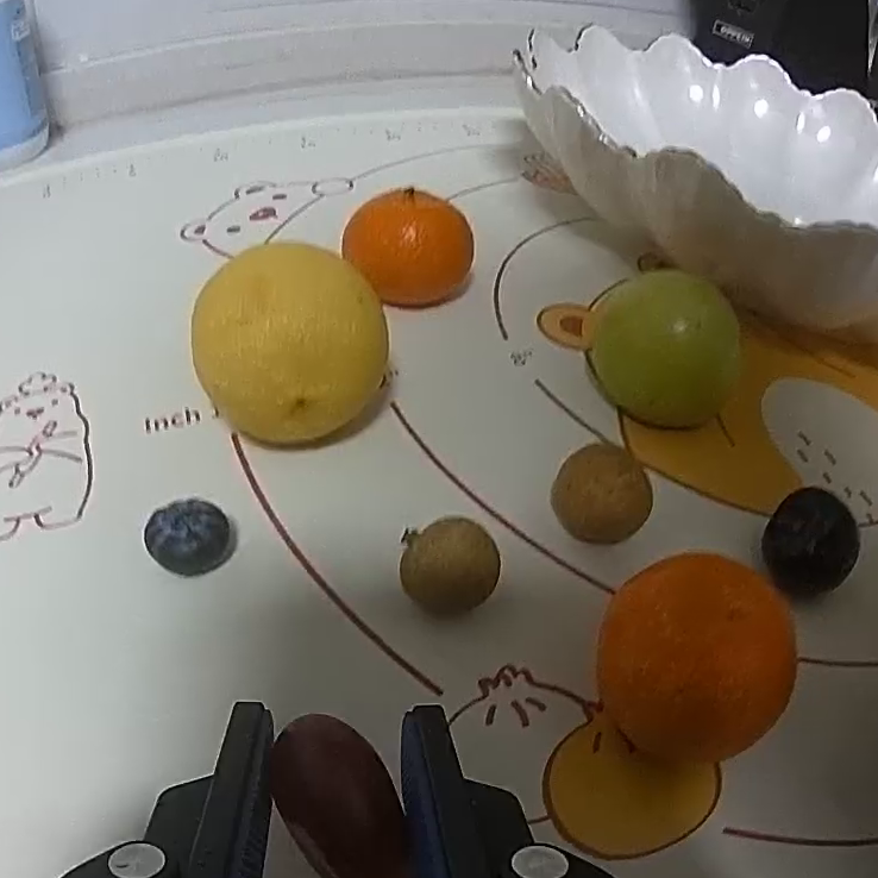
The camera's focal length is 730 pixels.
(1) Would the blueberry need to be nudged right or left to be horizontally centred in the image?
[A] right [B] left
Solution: A
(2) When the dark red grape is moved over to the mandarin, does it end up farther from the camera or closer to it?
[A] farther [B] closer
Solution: A
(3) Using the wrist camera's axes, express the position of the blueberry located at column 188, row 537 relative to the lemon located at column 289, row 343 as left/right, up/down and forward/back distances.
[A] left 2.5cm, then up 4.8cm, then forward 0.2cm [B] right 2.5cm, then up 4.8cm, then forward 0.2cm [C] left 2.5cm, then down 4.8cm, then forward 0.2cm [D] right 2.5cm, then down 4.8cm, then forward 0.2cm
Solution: C
